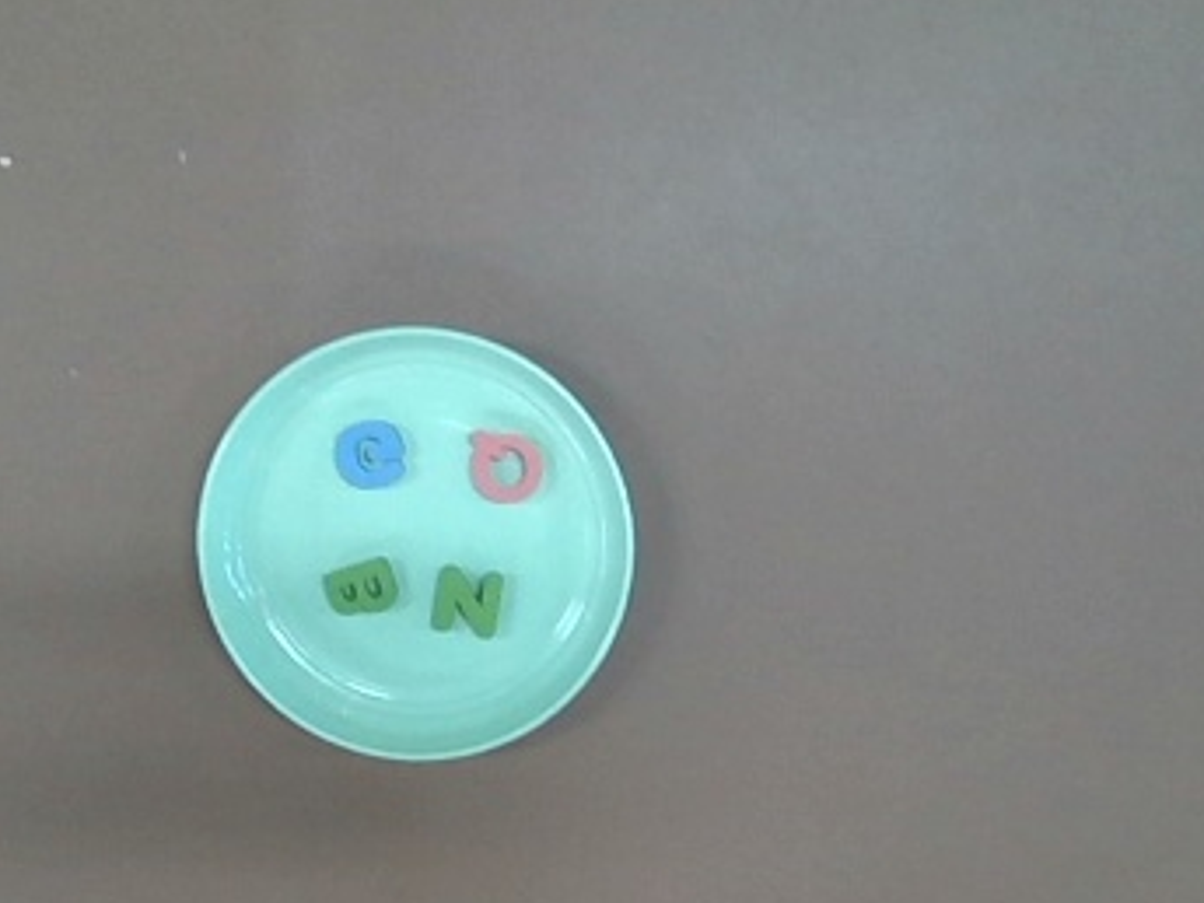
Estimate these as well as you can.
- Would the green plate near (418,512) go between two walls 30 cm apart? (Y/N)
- Y.
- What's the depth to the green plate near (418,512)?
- 631 mm.
